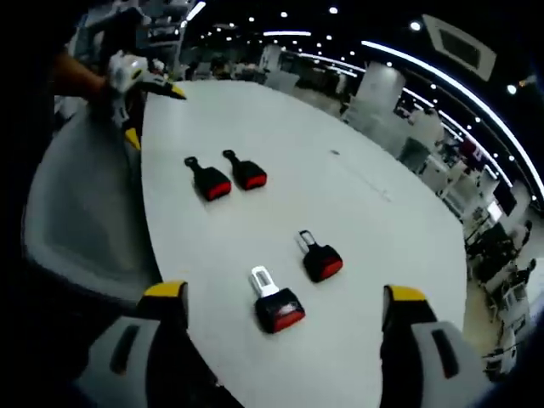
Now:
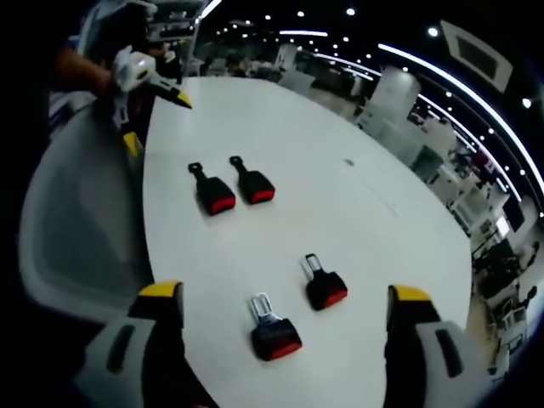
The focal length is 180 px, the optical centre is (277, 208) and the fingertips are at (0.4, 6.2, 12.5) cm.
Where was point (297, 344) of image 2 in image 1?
[299, 313]
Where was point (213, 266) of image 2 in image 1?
[213, 247]
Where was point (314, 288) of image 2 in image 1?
[311, 261]
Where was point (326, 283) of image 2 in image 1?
[322, 256]
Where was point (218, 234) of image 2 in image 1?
[216, 218]
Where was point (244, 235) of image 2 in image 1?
[240, 217]
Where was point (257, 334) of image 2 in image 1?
[261, 306]
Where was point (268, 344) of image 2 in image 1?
[272, 316]
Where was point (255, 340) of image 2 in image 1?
[259, 312]
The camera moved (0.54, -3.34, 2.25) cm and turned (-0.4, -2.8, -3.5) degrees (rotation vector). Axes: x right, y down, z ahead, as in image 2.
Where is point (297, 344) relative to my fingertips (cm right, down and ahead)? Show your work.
Same point in image 1: (299, 313)
Lens distortion: too large to triangulate
Depth ≈ 16.3 cm
Right of the camera ≈ 2.3 cm
Down from the camera ≈ 15.6 cm
From the fingertips = (right, down, depth) - fingertips = (2.3, 15.6, 16.3) - (0.4, 6.2, 12.5) = (1.9, 9.4, 3.8) cm
Between the fingers? no
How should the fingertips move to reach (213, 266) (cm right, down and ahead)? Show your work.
Same point in image 1: (213, 247)
Lens distortion: too large to triangulate
Depth ≈ 23.1 cm
Right of the camera ≈ -8.8 cm
Down from the camera ≈ 8.0 cm
From the fingertips = (right, down, depth) - fingertips = (-8.8, 8.0, 23.1) - (0.4, 6.2, 12.5) = (-9.2, 1.8, 10.6) cm
Between the fingers? no
